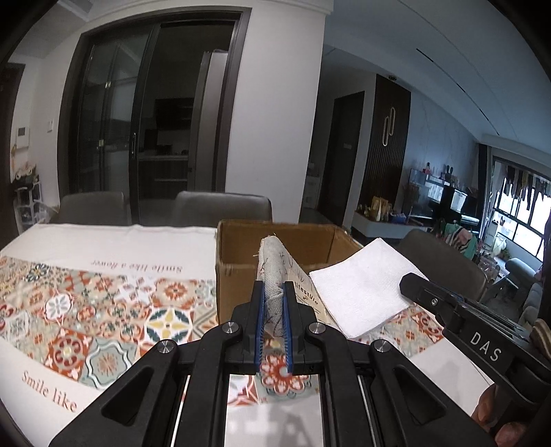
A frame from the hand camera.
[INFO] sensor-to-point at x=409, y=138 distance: 7.7 ft
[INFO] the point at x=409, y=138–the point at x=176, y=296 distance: 10.7 ft
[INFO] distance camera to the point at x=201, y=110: 4.5 ft
